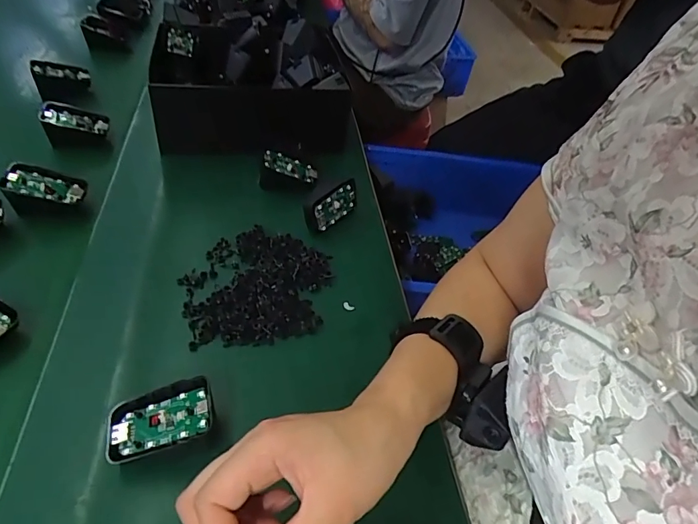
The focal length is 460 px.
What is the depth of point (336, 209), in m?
0.502
